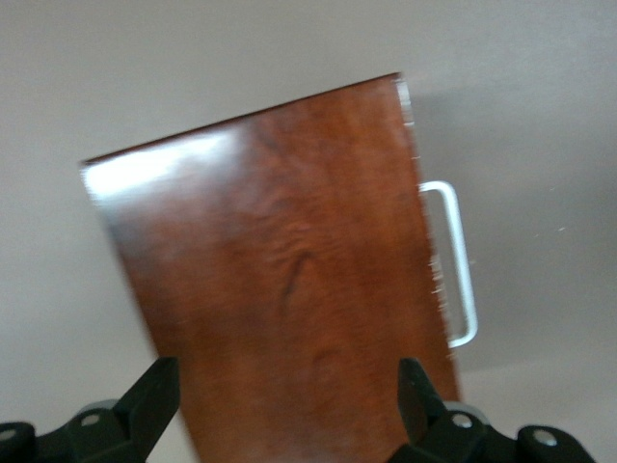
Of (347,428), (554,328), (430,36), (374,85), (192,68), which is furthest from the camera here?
(554,328)

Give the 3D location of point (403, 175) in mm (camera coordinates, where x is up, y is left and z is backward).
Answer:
(45, -69, -279)

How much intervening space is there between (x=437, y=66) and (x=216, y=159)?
1.042 feet

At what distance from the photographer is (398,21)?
44.5 centimetres

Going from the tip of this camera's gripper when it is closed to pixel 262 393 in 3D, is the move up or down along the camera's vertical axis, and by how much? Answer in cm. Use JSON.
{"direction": "down", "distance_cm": 7.9}

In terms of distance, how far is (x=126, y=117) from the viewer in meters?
0.498

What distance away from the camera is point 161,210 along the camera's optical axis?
0.301 m

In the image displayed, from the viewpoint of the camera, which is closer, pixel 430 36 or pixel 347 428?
pixel 347 428

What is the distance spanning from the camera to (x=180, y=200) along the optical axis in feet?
0.975

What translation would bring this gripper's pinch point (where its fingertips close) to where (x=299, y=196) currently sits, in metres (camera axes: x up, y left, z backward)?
(0.093, -0.001, -0.125)

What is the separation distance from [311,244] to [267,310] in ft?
0.226

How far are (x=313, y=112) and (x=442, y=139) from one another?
261mm

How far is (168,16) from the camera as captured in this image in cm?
46.3

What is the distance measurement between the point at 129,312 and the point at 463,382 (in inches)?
20.26

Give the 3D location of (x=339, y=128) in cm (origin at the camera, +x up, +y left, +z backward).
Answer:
(7.8, -2.1, -27.4)

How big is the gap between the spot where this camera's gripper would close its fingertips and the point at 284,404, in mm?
194

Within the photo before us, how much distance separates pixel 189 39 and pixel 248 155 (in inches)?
11.11

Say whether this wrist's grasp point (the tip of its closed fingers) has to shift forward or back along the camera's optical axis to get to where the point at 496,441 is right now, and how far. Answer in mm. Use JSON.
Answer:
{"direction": "back", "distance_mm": 62}

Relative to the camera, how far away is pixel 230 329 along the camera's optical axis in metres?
0.321

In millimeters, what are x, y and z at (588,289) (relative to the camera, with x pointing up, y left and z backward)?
(-74, -377, -504)

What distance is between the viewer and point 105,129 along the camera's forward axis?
1.653ft

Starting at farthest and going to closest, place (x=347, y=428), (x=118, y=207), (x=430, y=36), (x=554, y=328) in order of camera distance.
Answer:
(x=554, y=328) > (x=430, y=36) > (x=347, y=428) > (x=118, y=207)

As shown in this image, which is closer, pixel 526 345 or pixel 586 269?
pixel 586 269

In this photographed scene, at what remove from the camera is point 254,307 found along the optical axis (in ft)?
1.032

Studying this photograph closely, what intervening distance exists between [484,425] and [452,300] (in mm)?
449

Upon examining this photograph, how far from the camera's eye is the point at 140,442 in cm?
12.0

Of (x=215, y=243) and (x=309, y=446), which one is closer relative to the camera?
(x=215, y=243)
